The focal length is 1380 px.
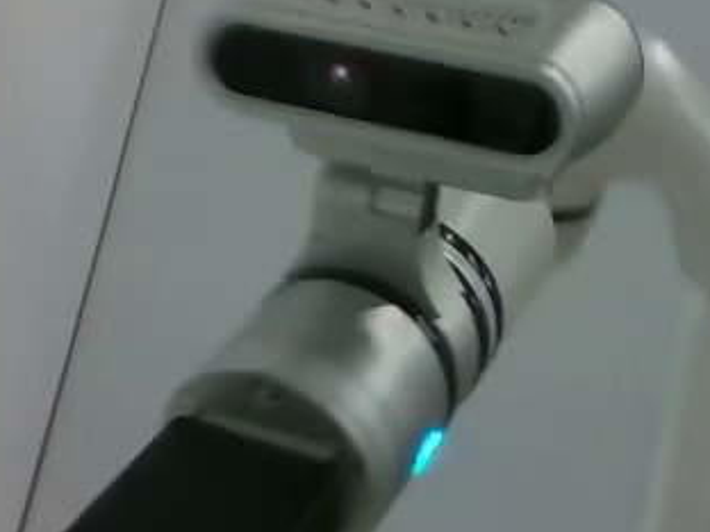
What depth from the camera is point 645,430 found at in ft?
2.737

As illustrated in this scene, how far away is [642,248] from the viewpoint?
0.852 m

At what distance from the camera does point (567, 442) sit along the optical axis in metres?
0.843

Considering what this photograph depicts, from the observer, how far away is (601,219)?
33.85 inches

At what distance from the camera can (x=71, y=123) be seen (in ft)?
2.906

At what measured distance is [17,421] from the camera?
893 millimetres

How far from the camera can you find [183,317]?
0.923 m

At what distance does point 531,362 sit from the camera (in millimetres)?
857

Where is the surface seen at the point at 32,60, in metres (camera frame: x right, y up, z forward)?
(-0.188, 0.121, 0.829)

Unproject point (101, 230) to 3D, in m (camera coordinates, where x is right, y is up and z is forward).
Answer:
(-0.171, 0.024, 0.949)

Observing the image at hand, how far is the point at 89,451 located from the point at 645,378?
0.365 metres

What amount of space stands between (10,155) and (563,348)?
0.351m

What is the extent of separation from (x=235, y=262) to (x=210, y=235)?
0.086ft

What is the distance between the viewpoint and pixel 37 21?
82.7cm

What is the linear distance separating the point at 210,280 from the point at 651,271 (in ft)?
0.947

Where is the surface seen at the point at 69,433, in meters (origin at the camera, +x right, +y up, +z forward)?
(-0.188, -0.111, 0.929)

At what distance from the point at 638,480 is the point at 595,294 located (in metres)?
0.117
